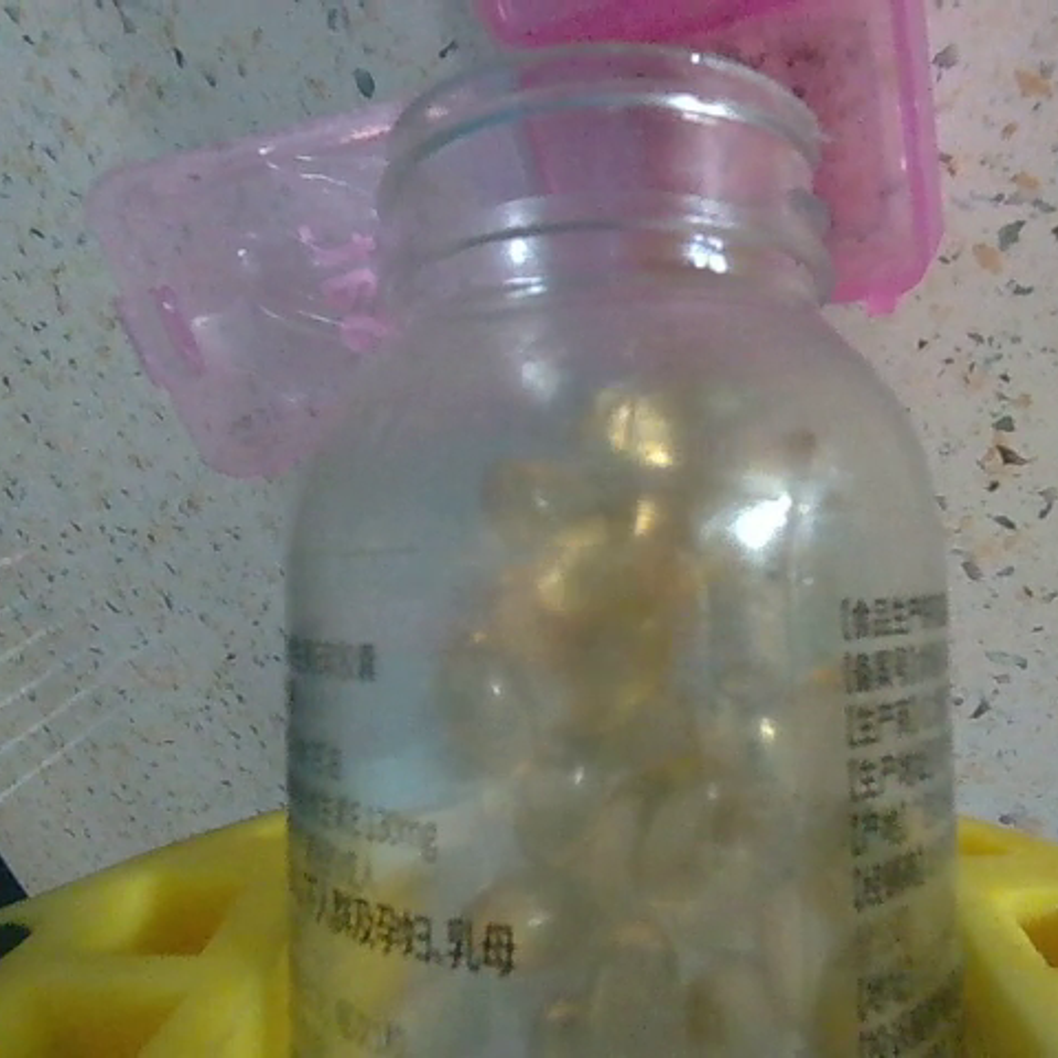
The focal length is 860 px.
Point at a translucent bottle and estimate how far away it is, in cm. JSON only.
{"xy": [622, 748], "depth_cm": 5.0}
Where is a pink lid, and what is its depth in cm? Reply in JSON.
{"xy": [851, 56], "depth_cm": 8.9}
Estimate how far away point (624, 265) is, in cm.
6.0
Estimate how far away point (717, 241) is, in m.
0.062
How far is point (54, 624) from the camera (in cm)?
23.7
